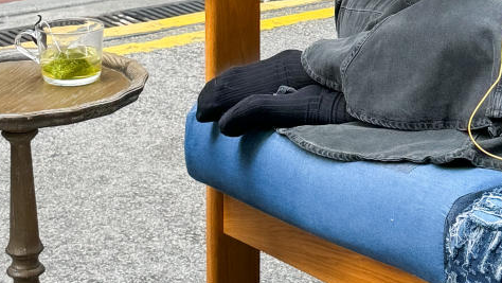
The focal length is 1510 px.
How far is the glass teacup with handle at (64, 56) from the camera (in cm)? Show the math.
Endpoints: (14, 45), (103, 45)
True size: about 18.3 cm
Size in the image = 103 - 14 = 89 px
Distance from the camera = focal length * true size / size in the image = 1510 * 18.3 / 89 = 310.5 cm
